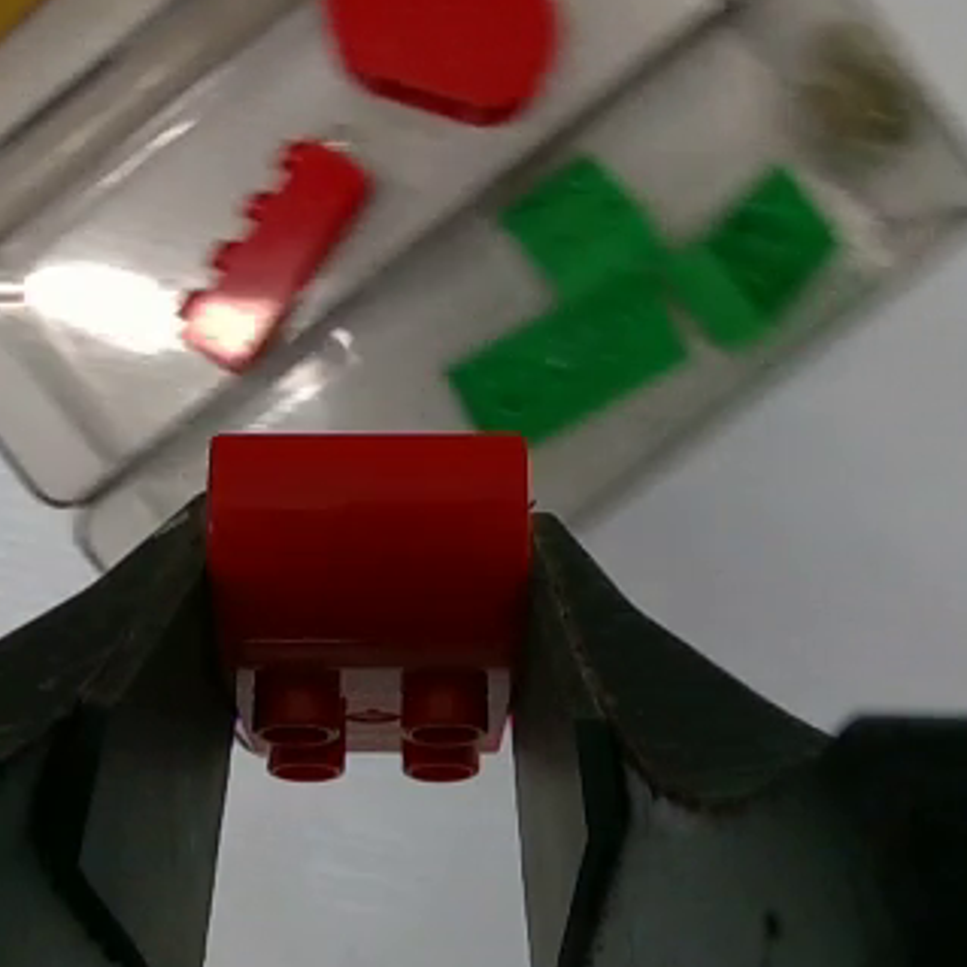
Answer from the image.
Question: narrower than 1.9 in, the green brick @ [601, 344]?
(a) Yes
(b) No
Answer: (a)

Question: narrower than 1.4 in, the red plastic toy brick @ [298, 219]?
(a) Yes
(b) No
Answer: (a)

Question: If you measured the red plastic toy brick @ [298, 219] with a tape, what would you get along its longest side?
(a) 1.2 in
(b) 5.2 in
(c) 2.5 in
Answer: (c)

Question: Not the pixel distance, the real one: how far is the red lego @ [441, 22] from the red plastic toy brick @ [298, 219]?
(a) 7.3 in
(b) 1.4 in
(c) 4.2 in
(d) 2.5 in
Answer: (d)

